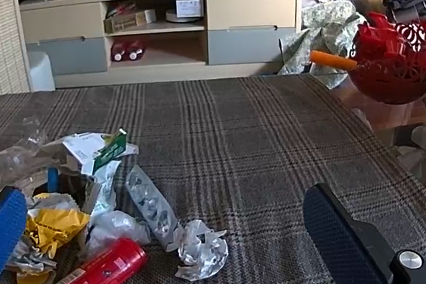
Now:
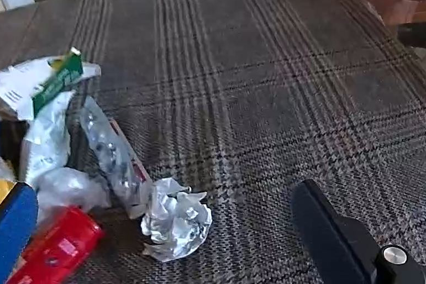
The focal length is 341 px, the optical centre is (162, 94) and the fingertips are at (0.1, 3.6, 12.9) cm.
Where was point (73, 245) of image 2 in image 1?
[125, 263]
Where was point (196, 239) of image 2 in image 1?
[217, 264]
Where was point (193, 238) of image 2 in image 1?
[215, 263]
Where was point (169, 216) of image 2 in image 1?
[198, 246]
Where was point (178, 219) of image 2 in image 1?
[204, 249]
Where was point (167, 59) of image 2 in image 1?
[191, 147]
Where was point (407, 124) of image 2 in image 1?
[378, 196]
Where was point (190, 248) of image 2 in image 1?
[212, 271]
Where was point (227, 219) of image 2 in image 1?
[239, 255]
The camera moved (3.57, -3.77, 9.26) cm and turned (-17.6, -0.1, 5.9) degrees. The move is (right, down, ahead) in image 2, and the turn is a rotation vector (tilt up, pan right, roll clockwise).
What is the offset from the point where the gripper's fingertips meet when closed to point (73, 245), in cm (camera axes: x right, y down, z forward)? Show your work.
In image 1: (125, 263)
Lens distortion: noticeable, but triangulation still works here
Corrected for the turn = (125, 263) rotated by (17.6, 0.1, -5.9) degrees = (140, 149)
Disparity in y = 149 − 245 = -96 px
Pixels from centre = 149 − 94 = 55 px
Depth = (focal length × move down − pixels from centre × move ahead) / disparity = (341 × (-3.77) − 55 × 9.26) / (-96) = (-1285.57 − 509.3) / (-96) = -1794.87 / (-96) = 18.7 cm
Right of the camera ≈ -5.4 cm
Down from the camera ≈ 9.2 cm
From the fingertips = (right, down, depth) − fingertips = (-5.4, 9.2, 18.7) − (0.1, 3.6, 12.9) = (-5.5, 5.6, 5.8) cm
Between the fingers? no
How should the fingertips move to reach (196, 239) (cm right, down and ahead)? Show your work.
In image 1: (217, 264)
Lens distortion: too large to triangulate
Estimated depth ≈ 20.4 cm
Right of the camera ≈ 2.2 cm
Down from the camera ≈ 9.3 cm
From the fingertips = (right, down, depth) − fingertips = (2.2, 9.3, 20.4) − (0.1, 3.6, 12.9) = (2.1, 5.7, 7.5) cm
Between the fingers? no
